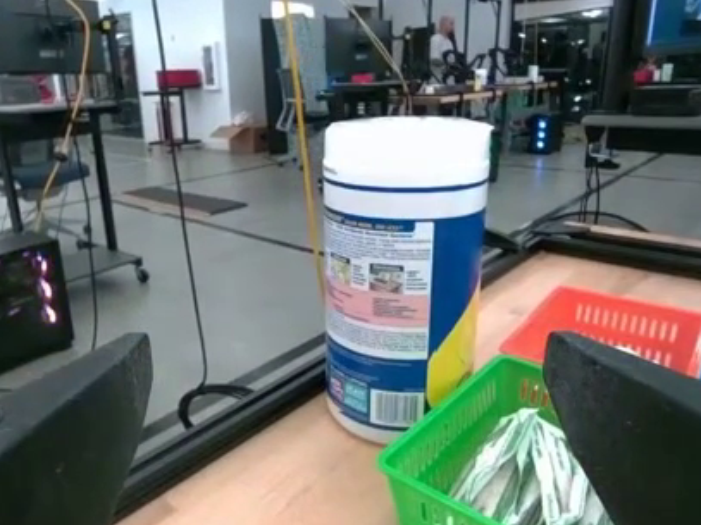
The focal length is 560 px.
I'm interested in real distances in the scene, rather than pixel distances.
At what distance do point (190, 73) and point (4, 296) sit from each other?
13.918 feet

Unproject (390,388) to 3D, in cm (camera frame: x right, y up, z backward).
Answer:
(2.4, -8.1, -36.5)

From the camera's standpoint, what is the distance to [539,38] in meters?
5.12

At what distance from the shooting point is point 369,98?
415.1cm

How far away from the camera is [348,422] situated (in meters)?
0.39

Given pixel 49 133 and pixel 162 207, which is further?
pixel 162 207

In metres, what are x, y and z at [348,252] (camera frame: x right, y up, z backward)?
(-0.002, 0.006, -0.347)

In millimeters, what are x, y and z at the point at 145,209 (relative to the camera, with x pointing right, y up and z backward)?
(-1487, 386, -3902)

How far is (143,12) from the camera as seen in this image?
16.576 feet

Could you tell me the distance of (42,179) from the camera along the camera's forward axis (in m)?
2.77

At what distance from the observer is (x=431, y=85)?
432.7cm

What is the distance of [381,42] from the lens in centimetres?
464.0

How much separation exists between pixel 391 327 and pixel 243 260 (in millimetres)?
2651

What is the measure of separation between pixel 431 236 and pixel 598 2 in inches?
222.67

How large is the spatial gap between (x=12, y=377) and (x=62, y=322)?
28.1 centimetres

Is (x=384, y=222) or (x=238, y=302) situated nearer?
(x=384, y=222)

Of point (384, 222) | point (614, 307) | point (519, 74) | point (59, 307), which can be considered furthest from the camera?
point (519, 74)

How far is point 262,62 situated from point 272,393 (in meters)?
5.83

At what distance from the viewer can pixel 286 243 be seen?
3217 millimetres

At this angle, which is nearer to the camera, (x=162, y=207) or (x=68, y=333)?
(x=68, y=333)

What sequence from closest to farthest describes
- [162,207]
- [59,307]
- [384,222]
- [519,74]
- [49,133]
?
[384,222] → [59,307] → [49,133] → [162,207] → [519,74]

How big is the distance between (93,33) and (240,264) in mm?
1274

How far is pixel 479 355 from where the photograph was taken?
1.695ft
